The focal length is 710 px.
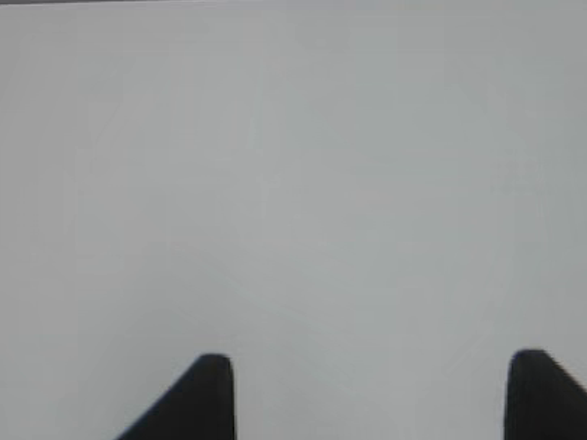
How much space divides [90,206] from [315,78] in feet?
0.605

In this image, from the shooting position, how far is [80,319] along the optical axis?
1.196ft

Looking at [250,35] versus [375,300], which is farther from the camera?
[250,35]

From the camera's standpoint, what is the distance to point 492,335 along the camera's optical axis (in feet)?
1.156

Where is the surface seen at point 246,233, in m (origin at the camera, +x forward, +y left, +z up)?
(0.403, 0.026, -0.008)

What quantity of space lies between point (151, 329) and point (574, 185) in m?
0.264

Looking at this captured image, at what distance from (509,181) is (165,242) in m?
0.210

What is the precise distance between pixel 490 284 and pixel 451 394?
0.072 m

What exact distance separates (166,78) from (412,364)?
0.279m

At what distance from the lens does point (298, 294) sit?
37.2 cm

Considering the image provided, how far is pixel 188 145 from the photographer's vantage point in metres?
0.457

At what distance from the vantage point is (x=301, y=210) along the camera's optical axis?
415 millimetres

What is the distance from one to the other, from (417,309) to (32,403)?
0.185m

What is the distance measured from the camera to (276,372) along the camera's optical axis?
0.340 metres

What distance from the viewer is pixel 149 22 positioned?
1.844 ft

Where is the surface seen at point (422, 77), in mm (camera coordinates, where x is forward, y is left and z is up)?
(511, -95, 104)

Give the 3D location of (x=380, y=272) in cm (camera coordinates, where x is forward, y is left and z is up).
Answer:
(38.1, -4.7, -2.9)

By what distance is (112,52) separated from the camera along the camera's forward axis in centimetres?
53.0

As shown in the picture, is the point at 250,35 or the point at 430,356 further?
the point at 250,35

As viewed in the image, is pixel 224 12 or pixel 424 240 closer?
pixel 424 240

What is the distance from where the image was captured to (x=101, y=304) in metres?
0.371
